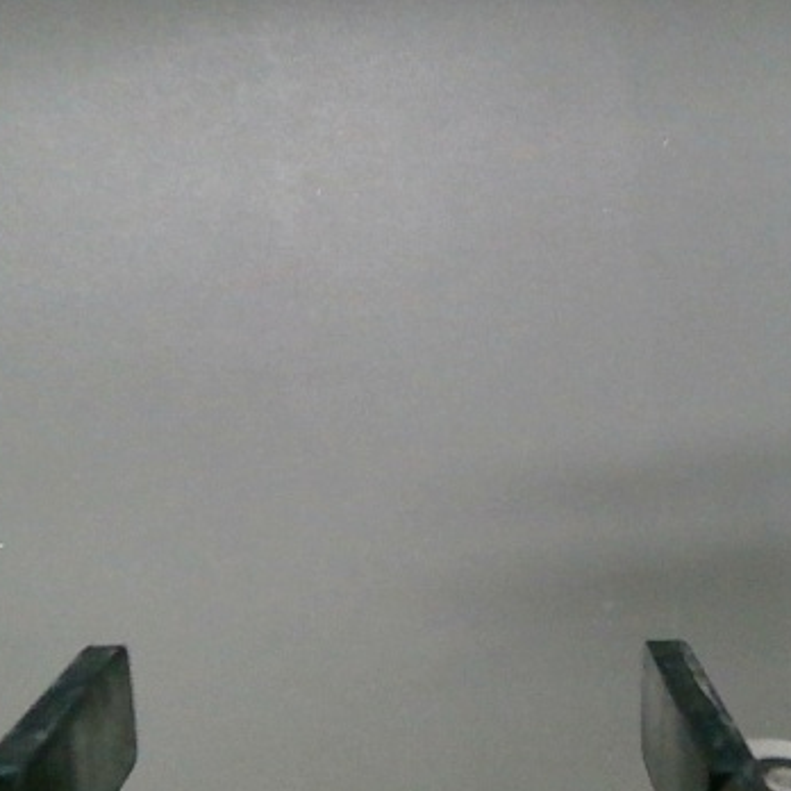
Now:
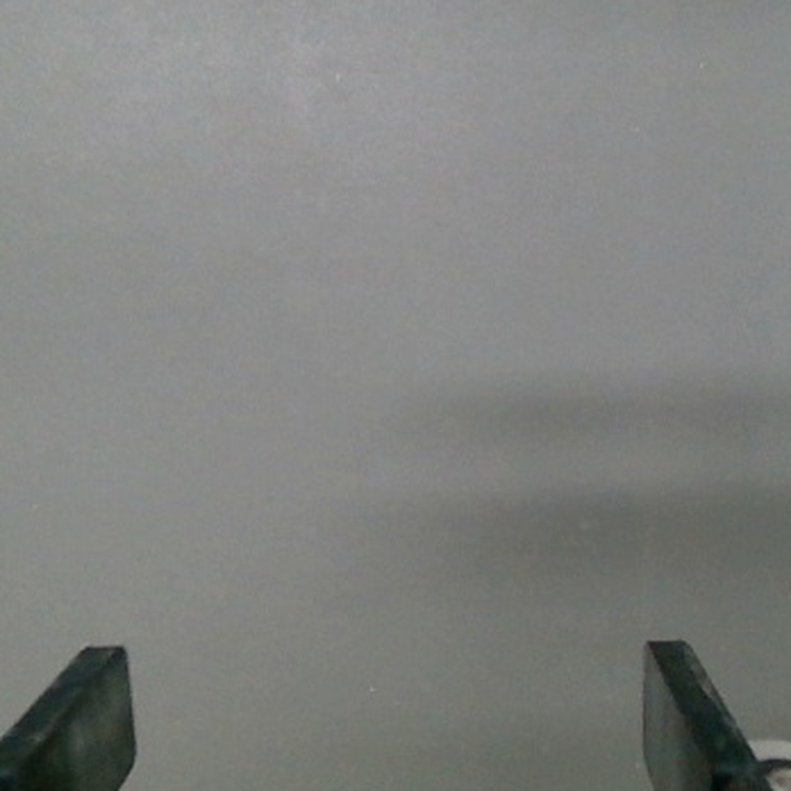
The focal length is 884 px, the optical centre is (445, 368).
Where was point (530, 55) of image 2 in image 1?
[499, 151]
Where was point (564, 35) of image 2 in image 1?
[530, 129]
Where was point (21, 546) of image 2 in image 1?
[57, 670]
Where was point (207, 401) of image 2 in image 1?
[223, 512]
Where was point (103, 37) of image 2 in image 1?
[99, 180]
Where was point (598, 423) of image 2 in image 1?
[609, 500]
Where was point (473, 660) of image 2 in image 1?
[510, 753]
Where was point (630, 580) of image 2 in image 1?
hidden
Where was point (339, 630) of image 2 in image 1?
[372, 732]
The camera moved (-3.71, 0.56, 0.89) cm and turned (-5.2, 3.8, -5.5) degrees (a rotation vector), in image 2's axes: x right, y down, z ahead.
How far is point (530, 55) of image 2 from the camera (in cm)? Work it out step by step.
Same point in image 1: (499, 151)
Lens distortion: small
Without the rotation = (499, 151) rotated by (5.2, -3.8, 5.5) degrees = (466, 68)
Disparity in x = 466 - 530 = -64 px
Pixels from centre = 466 - 445 = 21 px
Depth = (focal length * move right - pixels from centre * move ahead) / disparity = (884 * (-3.71) - 21 * 0.89) / (-64) = (-3279.64 - 18.69) / (-64) = -3298.33 / (-64) = 51.5 cm
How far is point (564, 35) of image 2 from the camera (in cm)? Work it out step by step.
Same point in image 1: (530, 129)
Lens distortion: small
Without the rotation = (530, 129) rotated by (5.2, -3.8, 5.5) degrees = (500, 49)
Disparity in x = 500 - 564 = -64 px
Pixels from centre = 500 - 445 = 55 px
Depth = (focal length * move right - pixels from centre * move ahead) / disparity = (884 * (-3.71) - 55 * 0.89) / (-64) = (-3279.64 - 48.95) / (-64) = -3328.59 / (-64) = 52.0 cm
